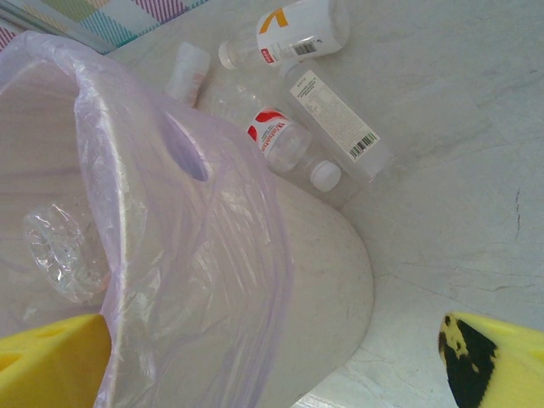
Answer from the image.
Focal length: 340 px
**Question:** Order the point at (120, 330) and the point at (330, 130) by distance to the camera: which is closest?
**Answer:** point at (120, 330)

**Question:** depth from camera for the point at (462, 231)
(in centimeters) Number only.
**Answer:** 31.1

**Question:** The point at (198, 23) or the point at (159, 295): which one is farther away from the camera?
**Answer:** point at (198, 23)

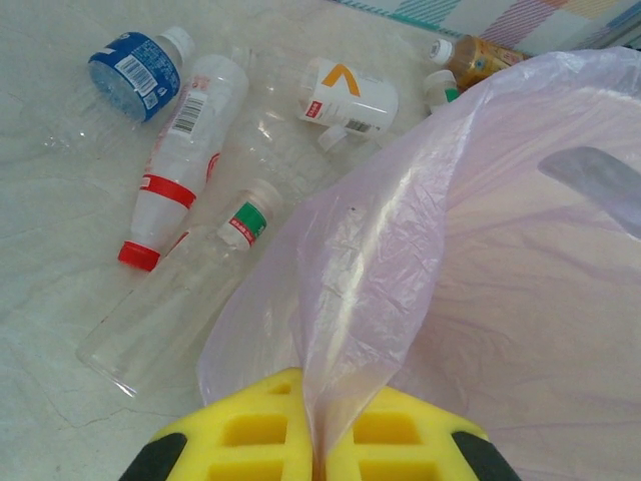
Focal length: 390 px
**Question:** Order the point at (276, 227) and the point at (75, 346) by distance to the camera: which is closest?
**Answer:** point at (75, 346)

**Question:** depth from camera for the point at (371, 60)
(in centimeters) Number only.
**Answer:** 52.7

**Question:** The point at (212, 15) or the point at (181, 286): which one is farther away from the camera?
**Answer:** point at (212, 15)

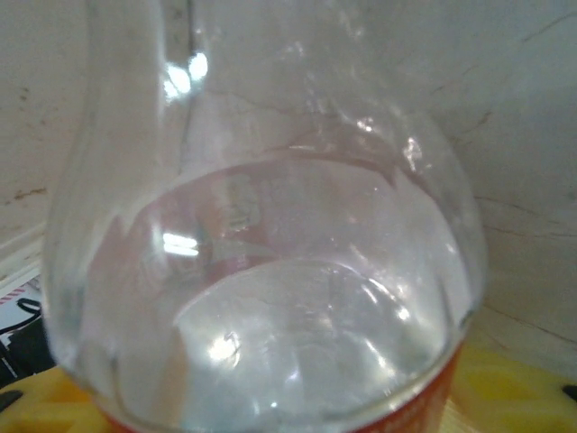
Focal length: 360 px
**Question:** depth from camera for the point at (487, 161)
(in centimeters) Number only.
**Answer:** 6.4

